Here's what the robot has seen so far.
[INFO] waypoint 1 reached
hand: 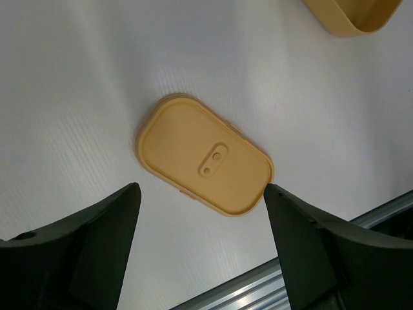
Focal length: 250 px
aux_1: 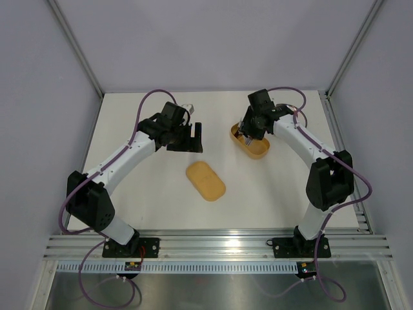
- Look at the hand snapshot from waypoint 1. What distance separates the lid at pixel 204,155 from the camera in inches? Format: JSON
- {"result_in": 12.0}
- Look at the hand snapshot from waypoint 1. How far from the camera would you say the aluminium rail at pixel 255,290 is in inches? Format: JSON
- {"result_in": 15.7}
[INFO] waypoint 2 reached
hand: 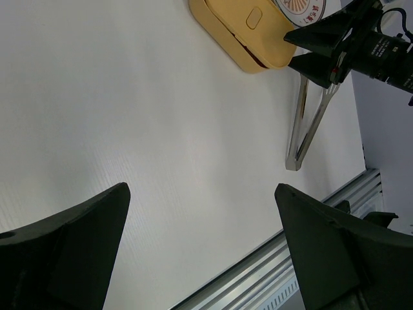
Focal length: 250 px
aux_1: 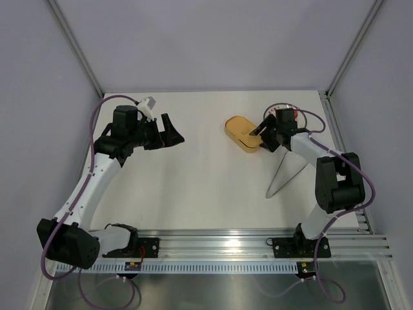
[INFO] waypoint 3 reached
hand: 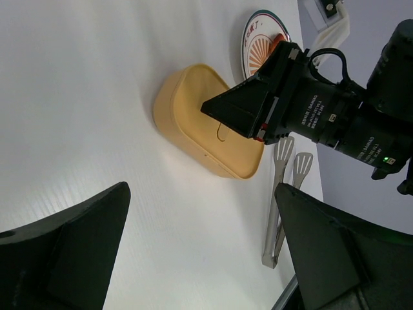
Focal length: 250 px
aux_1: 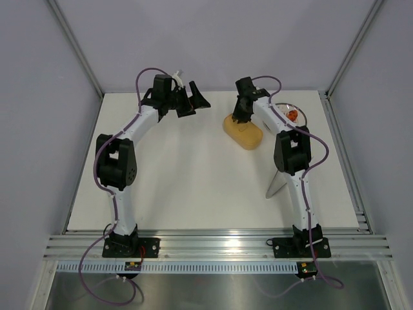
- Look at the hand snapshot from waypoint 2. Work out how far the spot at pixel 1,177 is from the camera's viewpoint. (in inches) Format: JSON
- {"result_in": 10.9}
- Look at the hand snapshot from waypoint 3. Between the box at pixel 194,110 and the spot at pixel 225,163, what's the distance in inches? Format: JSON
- {"result_in": 3.5}
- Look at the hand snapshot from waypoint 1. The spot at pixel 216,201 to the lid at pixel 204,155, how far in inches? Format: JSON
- {"result_in": 2.6}
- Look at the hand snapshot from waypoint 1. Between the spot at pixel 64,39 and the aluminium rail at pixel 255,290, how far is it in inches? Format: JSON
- {"result_in": 16.6}
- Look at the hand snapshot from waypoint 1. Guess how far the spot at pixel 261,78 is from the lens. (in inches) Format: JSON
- {"result_in": 12.1}
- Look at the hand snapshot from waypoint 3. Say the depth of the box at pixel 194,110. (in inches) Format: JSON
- {"result_in": 12.1}
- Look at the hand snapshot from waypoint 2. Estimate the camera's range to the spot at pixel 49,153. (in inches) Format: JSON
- {"result_in": 11.9}
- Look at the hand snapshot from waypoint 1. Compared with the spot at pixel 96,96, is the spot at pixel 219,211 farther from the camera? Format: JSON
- {"result": true}
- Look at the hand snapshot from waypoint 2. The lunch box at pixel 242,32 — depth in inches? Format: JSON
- {"result_in": 15.9}
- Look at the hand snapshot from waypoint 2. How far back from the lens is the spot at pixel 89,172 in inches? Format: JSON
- {"result_in": 12.8}
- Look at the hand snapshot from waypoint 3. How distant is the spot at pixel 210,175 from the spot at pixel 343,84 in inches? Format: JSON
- {"result_in": 8.9}
